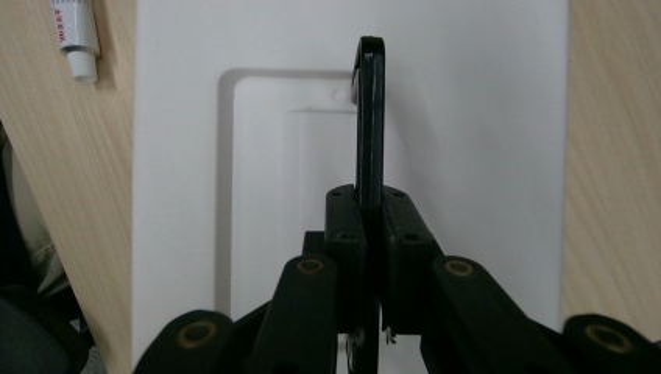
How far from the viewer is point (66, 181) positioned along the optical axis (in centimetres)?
23.8

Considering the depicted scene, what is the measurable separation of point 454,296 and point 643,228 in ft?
0.90

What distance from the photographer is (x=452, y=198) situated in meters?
0.15

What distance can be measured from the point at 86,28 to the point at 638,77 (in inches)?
15.10

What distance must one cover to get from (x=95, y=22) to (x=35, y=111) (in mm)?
76

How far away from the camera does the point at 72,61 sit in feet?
0.72

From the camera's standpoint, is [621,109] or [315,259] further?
[621,109]

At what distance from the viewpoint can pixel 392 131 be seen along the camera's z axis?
0.15m

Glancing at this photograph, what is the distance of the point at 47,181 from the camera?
23.8 centimetres

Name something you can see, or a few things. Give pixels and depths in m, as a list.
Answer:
- tube (74, 36): 0.217 m
- thin black handle (371, 109): 0.088 m

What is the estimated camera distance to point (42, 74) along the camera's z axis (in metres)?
0.24

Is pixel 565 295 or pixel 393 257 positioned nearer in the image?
pixel 393 257

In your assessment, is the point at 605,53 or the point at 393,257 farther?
the point at 605,53

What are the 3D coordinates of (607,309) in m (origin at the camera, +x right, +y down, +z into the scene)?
(0.203, 0.090, 0.246)

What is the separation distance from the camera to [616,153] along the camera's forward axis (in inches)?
9.59

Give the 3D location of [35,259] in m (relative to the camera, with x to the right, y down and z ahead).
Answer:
(-0.295, 0.073, 0.337)

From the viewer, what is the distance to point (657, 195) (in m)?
0.24
